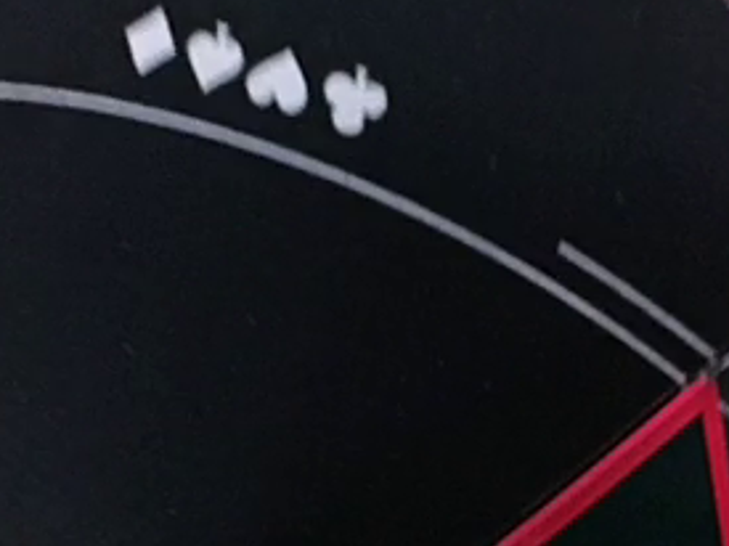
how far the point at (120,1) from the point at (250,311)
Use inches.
Around 2.1 inches.

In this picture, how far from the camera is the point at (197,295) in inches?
Around 4.9 inches.

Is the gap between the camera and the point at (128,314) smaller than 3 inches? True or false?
False.

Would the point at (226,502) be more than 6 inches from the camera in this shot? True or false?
False.

